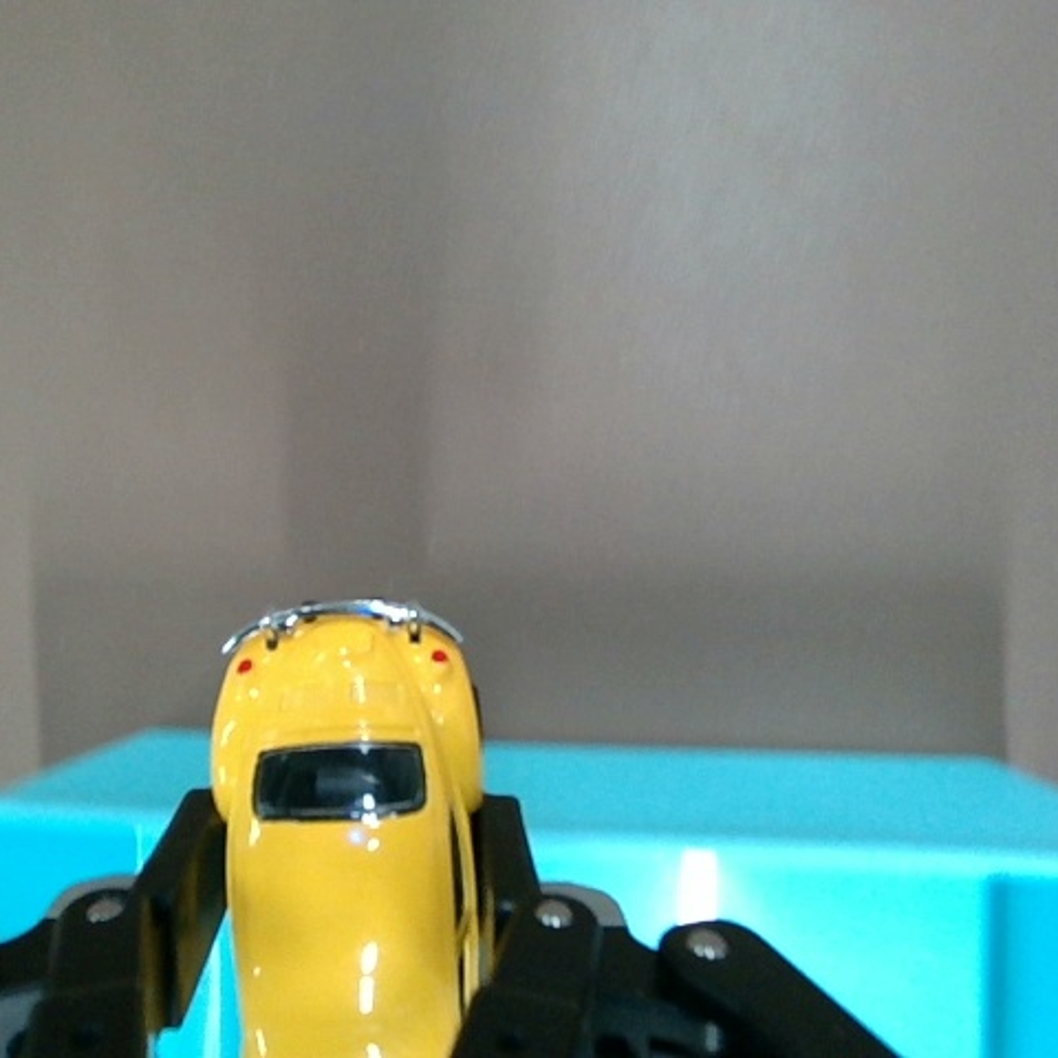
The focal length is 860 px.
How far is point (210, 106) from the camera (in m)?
0.294
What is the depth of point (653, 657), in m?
0.285
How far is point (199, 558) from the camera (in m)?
0.305
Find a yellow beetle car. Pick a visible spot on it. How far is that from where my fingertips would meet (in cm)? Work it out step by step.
Where the fingertips would meet: pixel (357, 843), depth ≈ 16.4 cm
Yellow beetle car: pixel (347, 849), depth ≈ 12.9 cm
Forward = object depth - fingertip depth = 12.9 - 16.4 = -3.5 cm
Right of the fingertips ≈ 0.1 cm
Down from the fingertips ≈ -1.2 cm
Straight-line distance = √(forward² + right² + down²) = √((-3.5)² + 0.1² + (-1.2)²) = 3.7 cm
